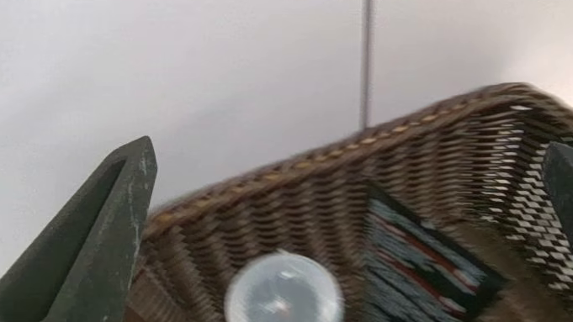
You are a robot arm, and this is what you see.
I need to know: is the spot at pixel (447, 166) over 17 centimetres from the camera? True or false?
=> true
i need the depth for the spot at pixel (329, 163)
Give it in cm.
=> 30.4 centimetres
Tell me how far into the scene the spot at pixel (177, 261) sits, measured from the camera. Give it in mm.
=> 303 millimetres
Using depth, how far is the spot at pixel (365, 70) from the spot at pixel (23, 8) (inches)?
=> 6.4 inches
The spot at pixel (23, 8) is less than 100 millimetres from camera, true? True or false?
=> false
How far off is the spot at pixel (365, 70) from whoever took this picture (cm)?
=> 28.7 centimetres
